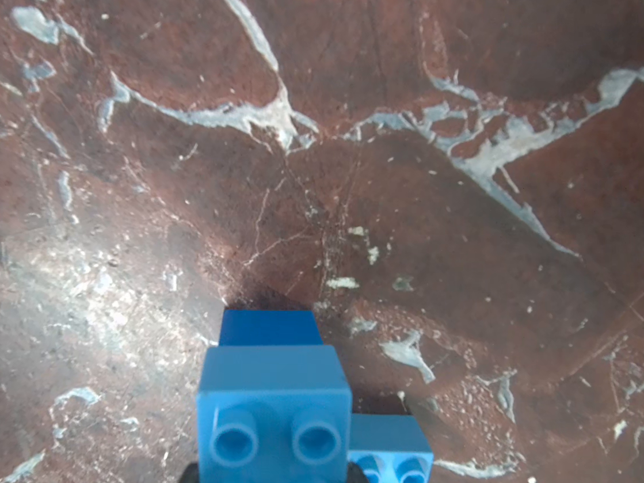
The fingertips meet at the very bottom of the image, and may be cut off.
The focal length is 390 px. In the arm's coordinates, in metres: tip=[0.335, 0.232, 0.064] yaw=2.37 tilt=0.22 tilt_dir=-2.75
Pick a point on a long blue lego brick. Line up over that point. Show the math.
Long blue lego brick: at (273, 392)
Going straight down, the gripper lands at: (272, 482)
Gap right in the picture ≈ 0.000 m
Gap up in the picture ≈ 0.029 m
Picture right, in the arm's axes = (cos(yaw), sin(yaw)) = (cos(2.37), sin(2.37)) = (-0.717, 0.697)
Picture up, in the arm's axes = (-sin(yaw), cos(yaw)) = (-0.697, -0.717)
Move = gap right × picture right + gap up × picture up = 0.000 × (-0.717, 0.697) + 0.029 × (-0.697, -0.717) = (-0.020, -0.021) m
New position = tip + move = (0.335, 0.232) + (-0.020, -0.021) = (0.315, 0.211) m
Distance to move = √((-0.020)² + (-0.021)²) = 0.029 m
Lined up to begin with (within 0.02 m)? 0.029 ≥ 0.02, so no
